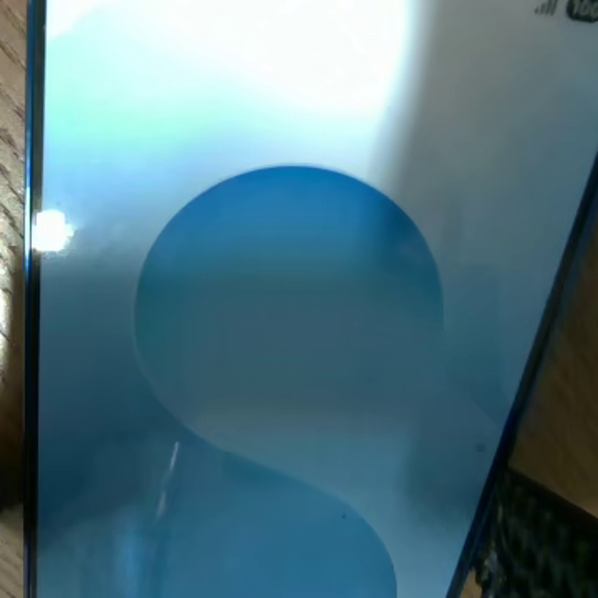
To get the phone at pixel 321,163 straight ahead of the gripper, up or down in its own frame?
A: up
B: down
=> A: up
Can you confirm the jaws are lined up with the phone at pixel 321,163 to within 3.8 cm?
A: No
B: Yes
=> A: No
